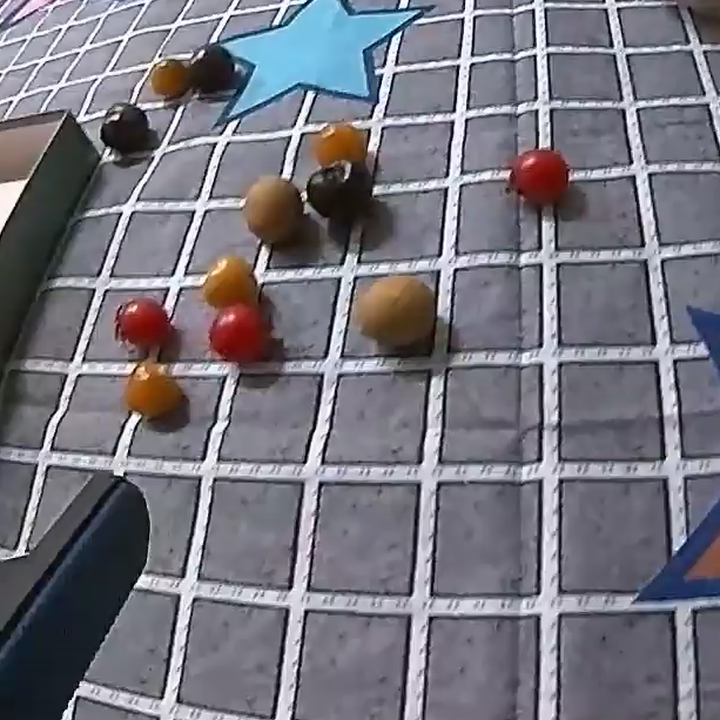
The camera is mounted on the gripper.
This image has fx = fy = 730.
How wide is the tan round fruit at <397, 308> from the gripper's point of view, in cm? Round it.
~3 cm
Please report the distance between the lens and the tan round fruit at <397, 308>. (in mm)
~243 mm
